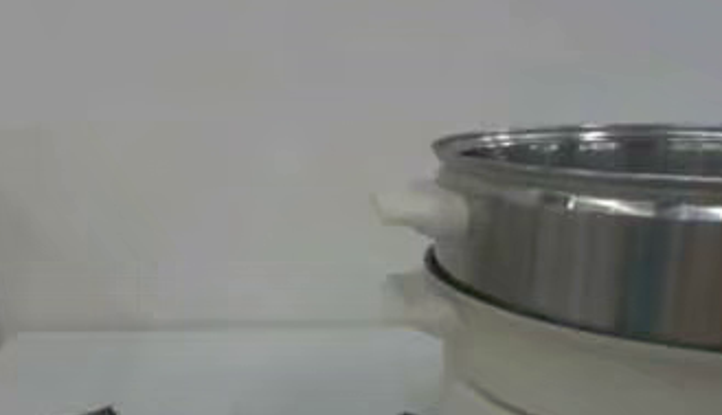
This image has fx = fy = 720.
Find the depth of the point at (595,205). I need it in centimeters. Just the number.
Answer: 35.5
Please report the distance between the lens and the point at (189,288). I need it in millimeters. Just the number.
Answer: 748
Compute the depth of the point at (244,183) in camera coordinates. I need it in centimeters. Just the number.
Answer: 73.7
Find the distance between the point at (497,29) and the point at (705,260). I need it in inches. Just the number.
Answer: 17.8
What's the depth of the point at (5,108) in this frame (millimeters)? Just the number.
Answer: 695
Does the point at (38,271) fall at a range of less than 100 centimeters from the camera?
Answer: Yes
